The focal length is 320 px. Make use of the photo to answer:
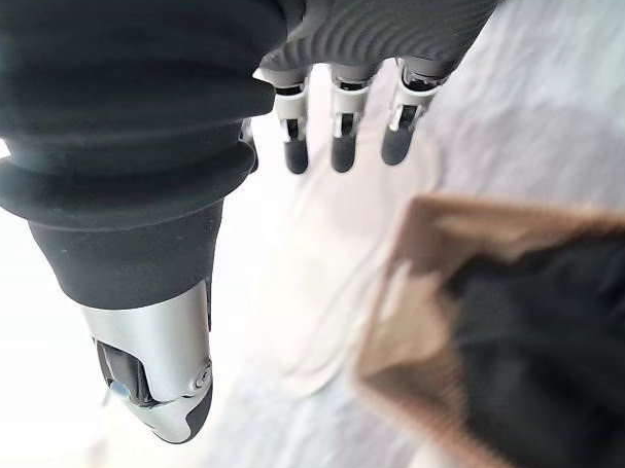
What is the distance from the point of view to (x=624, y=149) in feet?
1.596

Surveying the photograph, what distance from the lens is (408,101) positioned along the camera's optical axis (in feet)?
0.486

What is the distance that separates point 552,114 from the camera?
0.566 m

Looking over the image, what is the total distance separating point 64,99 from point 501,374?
1.159ft

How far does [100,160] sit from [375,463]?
715mm

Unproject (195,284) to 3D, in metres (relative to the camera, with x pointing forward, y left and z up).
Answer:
(0.073, 0.027, -0.012)

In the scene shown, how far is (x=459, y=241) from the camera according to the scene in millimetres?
473

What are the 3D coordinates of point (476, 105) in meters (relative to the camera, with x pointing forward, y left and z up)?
(0.669, -0.324, 0.254)

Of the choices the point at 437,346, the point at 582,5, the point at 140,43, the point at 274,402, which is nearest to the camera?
the point at 140,43

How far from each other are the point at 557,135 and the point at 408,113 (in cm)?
54.2

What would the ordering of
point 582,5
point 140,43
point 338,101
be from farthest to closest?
point 582,5
point 338,101
point 140,43

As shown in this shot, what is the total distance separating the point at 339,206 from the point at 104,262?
81.1 centimetres

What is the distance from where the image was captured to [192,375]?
94 millimetres

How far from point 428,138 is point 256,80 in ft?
2.396

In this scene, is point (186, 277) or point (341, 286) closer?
point (186, 277)

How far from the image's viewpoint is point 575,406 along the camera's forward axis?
0.261 m

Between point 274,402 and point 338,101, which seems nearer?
point 338,101

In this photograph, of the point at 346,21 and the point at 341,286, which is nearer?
the point at 346,21

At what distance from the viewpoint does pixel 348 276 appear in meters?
0.769

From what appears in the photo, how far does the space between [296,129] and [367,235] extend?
0.637m

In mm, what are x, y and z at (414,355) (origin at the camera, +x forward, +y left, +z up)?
(456, -145, -172)

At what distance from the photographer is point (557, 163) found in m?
0.540

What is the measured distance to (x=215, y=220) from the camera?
70 mm
